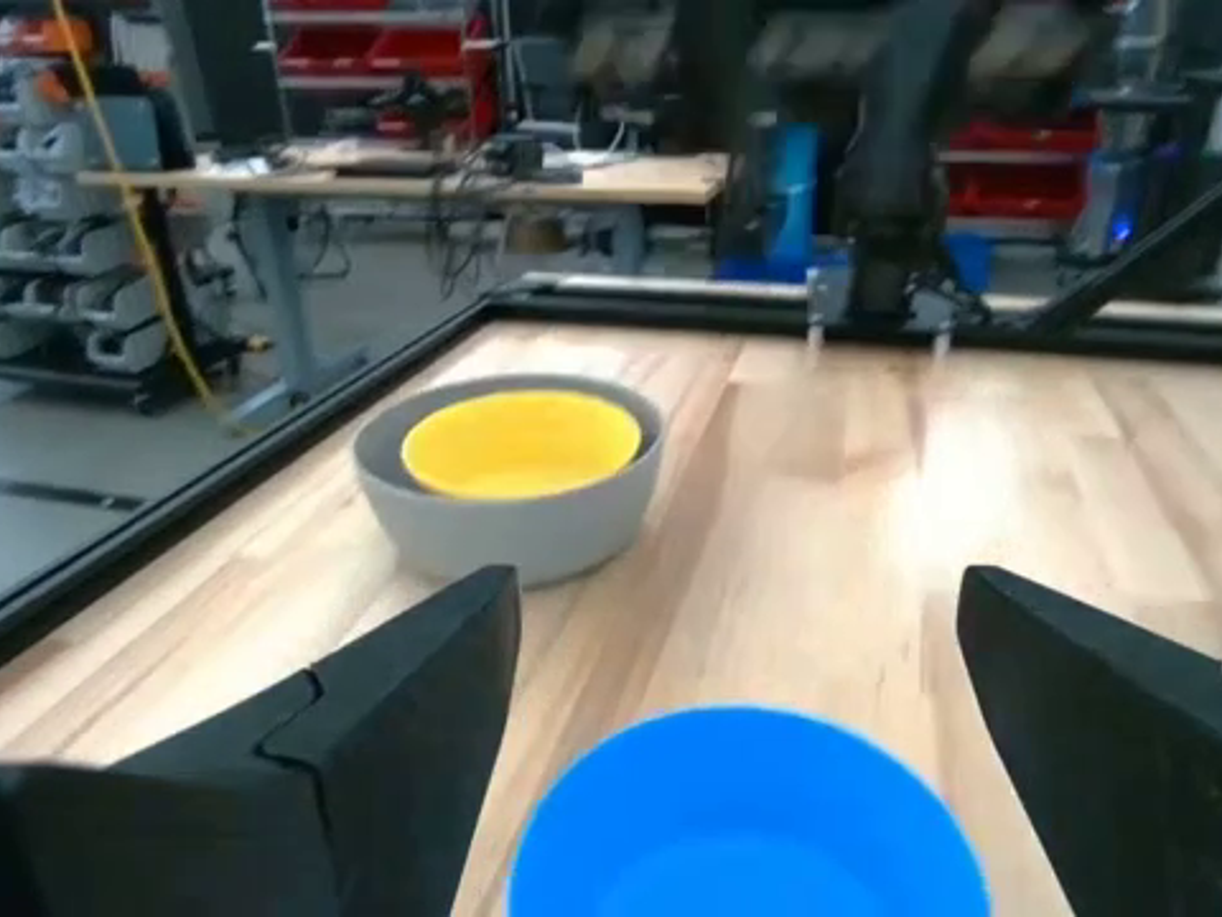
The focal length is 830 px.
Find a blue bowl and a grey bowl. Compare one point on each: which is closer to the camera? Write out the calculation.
Blue bowl: pixel (734, 811), depth ≈ 26.4 cm
Grey bowl: pixel (553, 536), depth ≈ 37.3 cm
Depths: 26.4 < 37.3
Answer: blue bowl
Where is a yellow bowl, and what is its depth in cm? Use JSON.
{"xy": [530, 444], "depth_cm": 47.9}
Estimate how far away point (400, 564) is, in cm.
41.9
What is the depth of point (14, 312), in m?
2.69
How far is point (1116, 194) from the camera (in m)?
3.34
